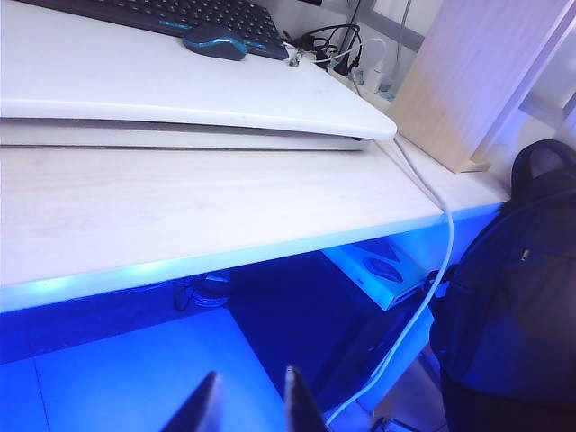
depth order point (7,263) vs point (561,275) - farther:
point (561,275)
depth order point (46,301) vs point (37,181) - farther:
point (37,181)
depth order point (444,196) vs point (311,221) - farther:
point (444,196)
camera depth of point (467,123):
728 millimetres
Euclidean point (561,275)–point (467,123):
295 millimetres
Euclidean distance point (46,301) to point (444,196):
554 millimetres
